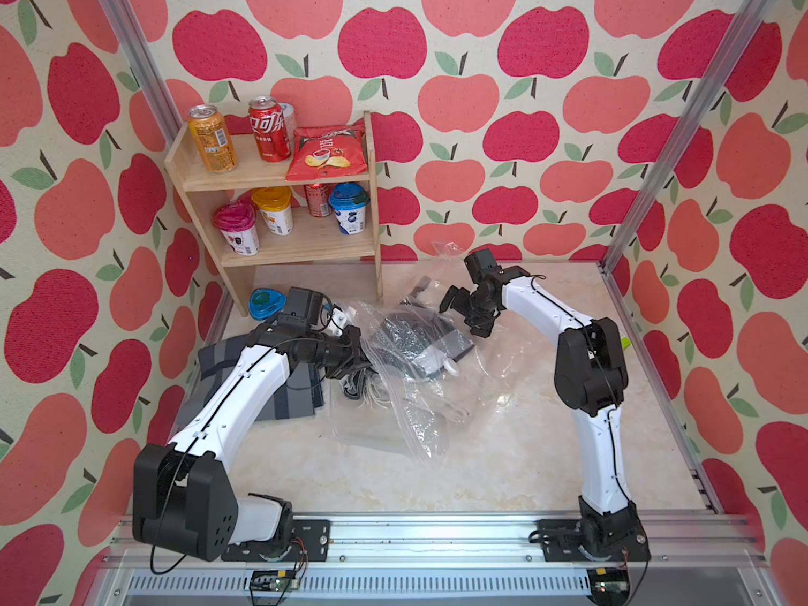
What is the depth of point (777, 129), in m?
0.709
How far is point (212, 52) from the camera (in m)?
0.820
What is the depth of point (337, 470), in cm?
84.3
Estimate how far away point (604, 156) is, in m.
1.002
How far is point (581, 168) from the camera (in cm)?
103.1
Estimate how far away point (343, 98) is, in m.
0.901
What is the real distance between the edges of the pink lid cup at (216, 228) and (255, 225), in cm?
8.5
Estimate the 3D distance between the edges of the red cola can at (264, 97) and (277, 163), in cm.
12.4
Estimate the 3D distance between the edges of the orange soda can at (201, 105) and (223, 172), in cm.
12.0
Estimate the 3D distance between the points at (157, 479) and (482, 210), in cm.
98.5
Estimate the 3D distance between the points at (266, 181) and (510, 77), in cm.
58.0
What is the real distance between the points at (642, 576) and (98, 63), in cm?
134.6
